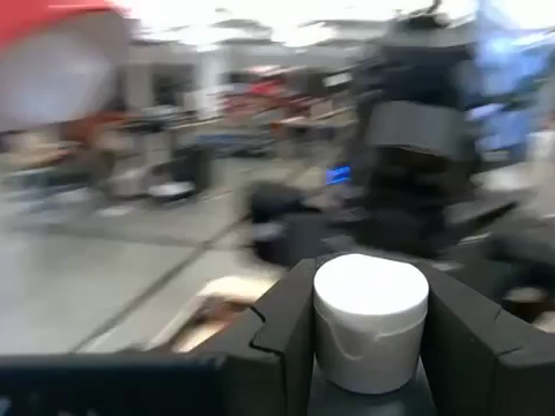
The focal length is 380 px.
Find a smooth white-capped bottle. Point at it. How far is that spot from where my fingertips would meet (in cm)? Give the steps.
Where the fingertips would meet: at (364, 277), depth ≈ 11.0 cm
Smooth white-capped bottle: at (369, 318), depth ≈ 7.7 cm
Ahead = object depth - fingertip depth = 7.7 - 11.0 = -3.3 cm
Right of the fingertips ≈ -0.2 cm
Down from the fingertips ≈ 0.3 cm
Straight-line distance = √(ahead² + right² + down²) = √((-3.3)² + (-0.2)² + 0.3²) = 3.3 cm
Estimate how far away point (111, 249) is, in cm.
300.5
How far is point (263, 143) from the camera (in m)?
5.14
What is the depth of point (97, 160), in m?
3.38
